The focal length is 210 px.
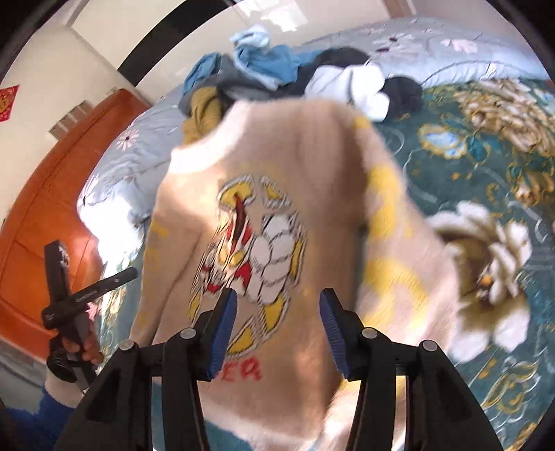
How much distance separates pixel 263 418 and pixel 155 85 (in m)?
2.09

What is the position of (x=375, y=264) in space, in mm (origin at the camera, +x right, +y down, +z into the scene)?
(71, 18, 140)

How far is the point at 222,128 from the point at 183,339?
259 millimetres

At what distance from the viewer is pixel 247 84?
267 millimetres

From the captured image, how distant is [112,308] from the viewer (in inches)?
20.24

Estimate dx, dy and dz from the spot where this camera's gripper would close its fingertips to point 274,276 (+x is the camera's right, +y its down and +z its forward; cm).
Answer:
(-0.4, 0.7, 11.3)

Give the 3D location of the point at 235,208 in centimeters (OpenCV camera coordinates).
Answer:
(-5.9, -4.3, 29.7)

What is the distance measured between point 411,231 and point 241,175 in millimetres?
216

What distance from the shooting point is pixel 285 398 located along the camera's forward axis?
16.2cm

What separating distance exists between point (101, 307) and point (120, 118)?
117.5cm

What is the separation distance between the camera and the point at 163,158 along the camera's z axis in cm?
71.1

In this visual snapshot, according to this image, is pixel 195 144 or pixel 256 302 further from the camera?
pixel 195 144

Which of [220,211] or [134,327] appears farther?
[134,327]

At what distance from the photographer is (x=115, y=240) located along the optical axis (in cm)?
66.1

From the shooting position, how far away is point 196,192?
1.035ft

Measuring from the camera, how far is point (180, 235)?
0.37 m

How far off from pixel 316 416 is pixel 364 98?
402mm

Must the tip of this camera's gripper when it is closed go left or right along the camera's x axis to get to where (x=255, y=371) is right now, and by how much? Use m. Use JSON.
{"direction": "left", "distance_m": 0.024}

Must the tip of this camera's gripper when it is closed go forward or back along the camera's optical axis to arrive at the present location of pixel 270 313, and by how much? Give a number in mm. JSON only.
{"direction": "forward", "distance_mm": 95}

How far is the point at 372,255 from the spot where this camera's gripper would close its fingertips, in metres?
0.07

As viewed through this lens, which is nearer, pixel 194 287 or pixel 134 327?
pixel 194 287

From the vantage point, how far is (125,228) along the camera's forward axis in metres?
0.61

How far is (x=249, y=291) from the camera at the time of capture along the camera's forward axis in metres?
0.26

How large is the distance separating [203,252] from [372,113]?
356 millimetres

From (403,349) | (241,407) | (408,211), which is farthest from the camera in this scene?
(241,407)

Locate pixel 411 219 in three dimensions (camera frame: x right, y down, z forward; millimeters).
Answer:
(109, -15, 147)

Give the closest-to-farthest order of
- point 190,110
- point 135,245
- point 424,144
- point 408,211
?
point 408,211 < point 424,144 < point 190,110 < point 135,245
